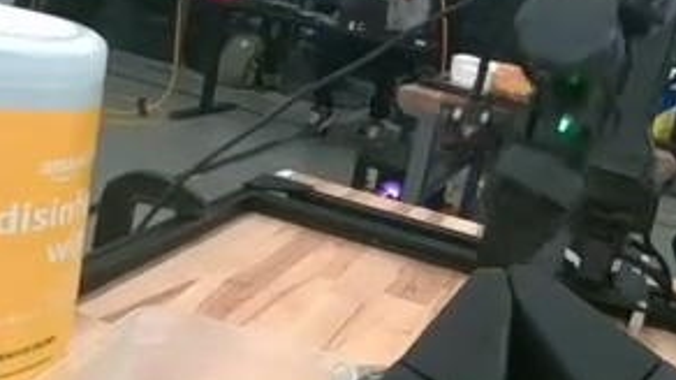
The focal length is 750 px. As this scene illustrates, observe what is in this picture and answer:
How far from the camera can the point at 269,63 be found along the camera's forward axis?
15.571 feet

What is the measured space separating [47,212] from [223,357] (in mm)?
135

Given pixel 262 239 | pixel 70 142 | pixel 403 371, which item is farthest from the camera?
pixel 262 239

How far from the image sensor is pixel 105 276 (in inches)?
23.89

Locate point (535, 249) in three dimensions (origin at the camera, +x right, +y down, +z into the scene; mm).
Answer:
(130, 39, 480)

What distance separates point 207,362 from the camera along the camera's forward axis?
426 mm

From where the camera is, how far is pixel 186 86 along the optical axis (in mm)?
4914

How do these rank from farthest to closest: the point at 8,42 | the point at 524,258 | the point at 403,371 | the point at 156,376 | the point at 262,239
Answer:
the point at 262,239 > the point at 524,258 > the point at 156,376 > the point at 8,42 > the point at 403,371

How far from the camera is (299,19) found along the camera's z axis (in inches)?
174.60

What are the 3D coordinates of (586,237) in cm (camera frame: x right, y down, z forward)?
(24.5, 4.7, 71.5)

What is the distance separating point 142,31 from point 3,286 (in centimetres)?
498.2

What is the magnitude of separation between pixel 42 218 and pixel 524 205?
0.27 metres

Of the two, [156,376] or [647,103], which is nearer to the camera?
[156,376]

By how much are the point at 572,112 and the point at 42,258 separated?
33.4 centimetres

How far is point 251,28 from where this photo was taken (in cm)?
472.5

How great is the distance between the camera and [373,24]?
432.0 centimetres

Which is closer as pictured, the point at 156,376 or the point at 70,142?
the point at 70,142

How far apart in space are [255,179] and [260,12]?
379.7 centimetres

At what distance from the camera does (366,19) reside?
4.34m

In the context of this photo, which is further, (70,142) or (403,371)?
(70,142)

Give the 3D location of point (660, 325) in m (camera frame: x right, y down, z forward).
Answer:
(0.320, 0.135, 0.711)

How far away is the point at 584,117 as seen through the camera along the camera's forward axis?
1.622ft

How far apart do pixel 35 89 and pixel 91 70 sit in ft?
0.10
